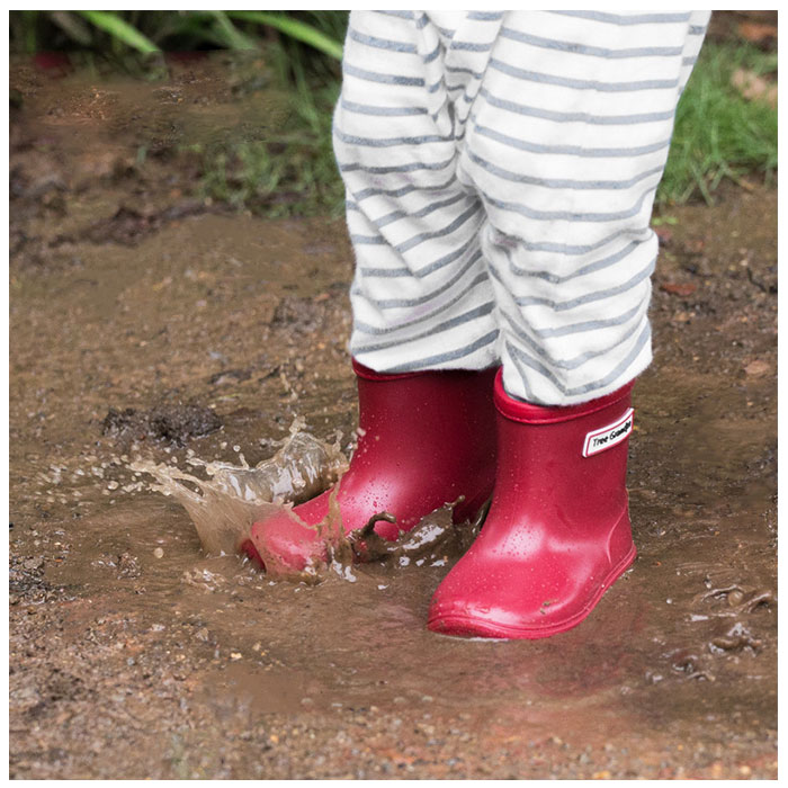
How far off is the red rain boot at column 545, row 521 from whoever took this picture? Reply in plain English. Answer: I'd say 4.0 ft.
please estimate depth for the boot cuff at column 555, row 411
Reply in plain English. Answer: That's 3.9 ft.
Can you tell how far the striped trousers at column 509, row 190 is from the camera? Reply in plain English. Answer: Depth: 3.7 ft.
